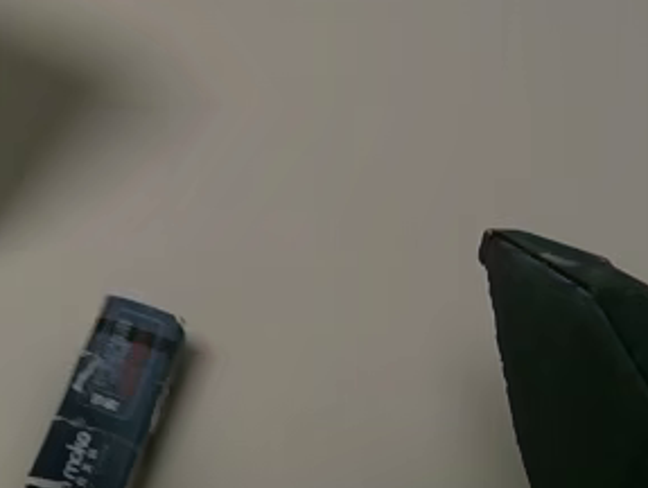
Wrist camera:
Give me the direct distance from the point at (360, 150) to the point at (55, 254). In centimeters, please. Digits only.
7.2

What's the as-the-crow-flies distance from the point at (637, 75) to the point at (414, 208) in centimeters? Digits only.
7.4

What's the extra depth of the point at (637, 75) beyond the point at (414, 208) in centimeters? Digits only.
3.5

Is the point at (346, 163) less than 30cm out from the lens?
Yes

Report the depth value at the point at (360, 150). In centimeters, please. Digits only.
20.2

Estimate the true distance between the point at (346, 163) and the point at (247, 143). In centimeters, please. Digits only.
2.2

At what distance from the camera does the point at (247, 143) appear in centimeters? Digits only.
19.8

